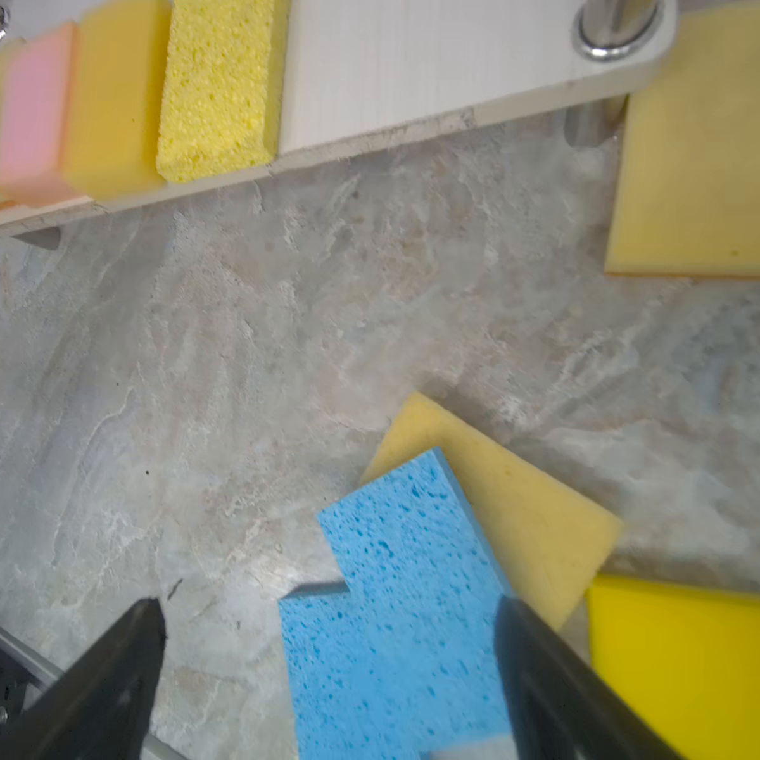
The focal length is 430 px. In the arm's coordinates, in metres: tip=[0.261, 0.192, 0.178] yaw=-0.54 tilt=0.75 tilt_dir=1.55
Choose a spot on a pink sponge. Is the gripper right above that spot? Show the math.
Pink sponge: at (28, 146)
Where the gripper would land: (432, 531)
Gap right in the picture ≈ -0.248 m
Gap up in the picture ≈ 0.228 m
Picture right, in the arm's axes = (cos(yaw), sin(yaw)) = (cos(-0.54), sin(-0.54)) = (0.858, -0.514)
Picture up, in the arm's axes = (-sin(yaw), cos(yaw)) = (0.514, 0.858)
Move = gap right × picture right + gap up × picture up = -0.248 × (0.858, -0.514) + 0.228 × (0.514, 0.858) = (-0.096, 0.323) m
Goal = tip + move = (0.261, 0.192) + (-0.096, 0.323) = (0.165, 0.515) m
Length of the move = √((-0.096)² + 0.323²) = 0.337 m
Lined up (within 0.02 m)? 0.337 ≥ 0.02, so no
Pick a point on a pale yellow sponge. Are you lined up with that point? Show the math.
Pale yellow sponge: at (218, 130)
Where the gripper would land: (432, 531)
Gap right in the picture ≈ -0.100 m
Gap up in the picture ≈ 0.201 m
Picture right, in the arm's axes = (cos(yaw), sin(yaw)) = (cos(-0.54), sin(-0.54)) = (0.858, -0.514)
Picture up, in the arm's axes = (-sin(yaw), cos(yaw)) = (0.514, 0.858)
Move = gap right × picture right + gap up × picture up = -0.100 × (0.858, -0.514) + 0.201 × (0.514, 0.858) = (0.018, 0.224) m
Goal = tip + move = (0.261, 0.192) + (0.018, 0.224) = (0.279, 0.416) m
Length of the move = √(0.018² + 0.224²) = 0.225 m
Lined up (within 0.02 m)? 0.225 ≥ 0.02, so no
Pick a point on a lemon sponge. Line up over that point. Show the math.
Lemon sponge: at (109, 164)
Where the gripper would land: (432, 531)
Gap right in the picture ≈ -0.173 m
Gap up in the picture ≈ 0.198 m
Picture right, in the arm's axes = (cos(yaw), sin(yaw)) = (cos(-0.54), sin(-0.54)) = (0.858, -0.514)
Picture up, in the arm's axes = (-sin(yaw), cos(yaw)) = (0.514, 0.858)
Move = gap right × picture right + gap up × picture up = -0.173 × (0.858, -0.514) + 0.198 × (0.514, 0.858) = (-0.047, 0.259) m
Goal = tip + move = (0.261, 0.192) + (-0.047, 0.259) = (0.214, 0.451) m
Length of the move = √((-0.047)² + 0.259²) = 0.263 m
Lined up to begin with (within 0.02 m)? 0.263 ≥ 0.02, so no
